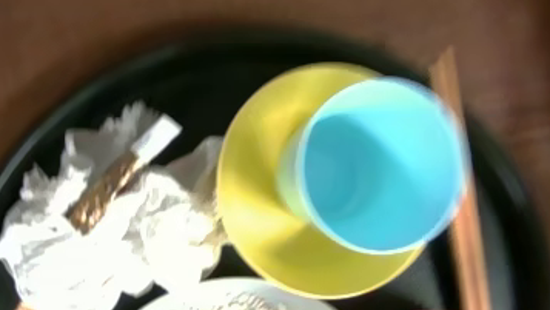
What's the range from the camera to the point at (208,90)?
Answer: 30.1 centimetres.
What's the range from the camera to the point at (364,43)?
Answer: 31.1 centimetres.
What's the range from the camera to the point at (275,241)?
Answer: 28.7 centimetres.
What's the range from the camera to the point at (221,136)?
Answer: 30.0 centimetres.
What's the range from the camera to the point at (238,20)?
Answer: 31.5 centimetres.
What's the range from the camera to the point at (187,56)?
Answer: 29.0 centimetres.
